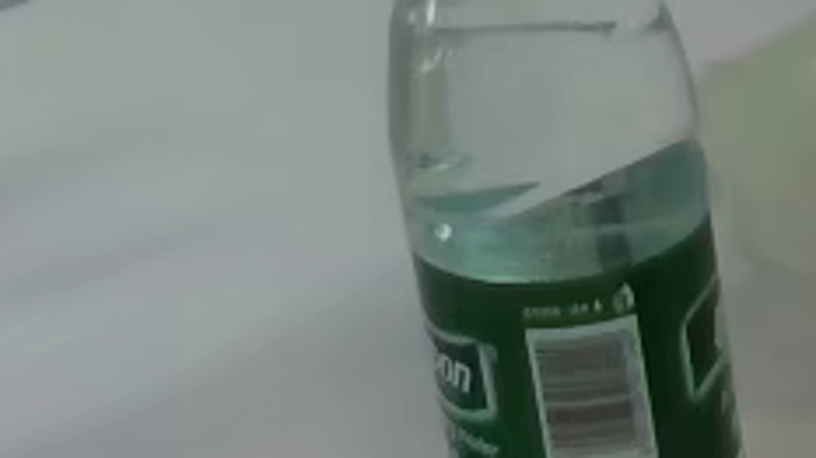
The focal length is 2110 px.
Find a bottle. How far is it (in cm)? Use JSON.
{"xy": [544, 96], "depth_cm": 39.3}
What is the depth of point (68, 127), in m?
0.757
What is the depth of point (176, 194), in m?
0.680
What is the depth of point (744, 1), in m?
0.744
